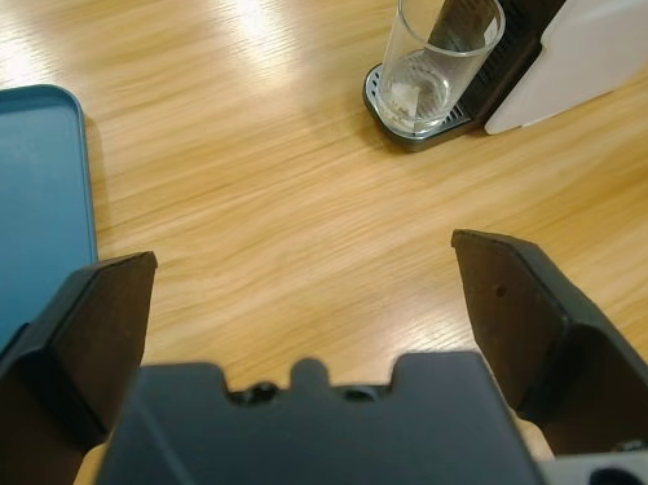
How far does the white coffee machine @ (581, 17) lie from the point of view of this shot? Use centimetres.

About 26 centimetres

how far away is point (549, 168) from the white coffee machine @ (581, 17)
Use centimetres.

About 14 centimetres

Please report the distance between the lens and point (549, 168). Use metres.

About 0.38 metres

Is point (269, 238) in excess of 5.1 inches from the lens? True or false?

True

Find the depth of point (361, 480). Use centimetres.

About 4 centimetres

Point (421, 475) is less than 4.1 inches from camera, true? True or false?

True

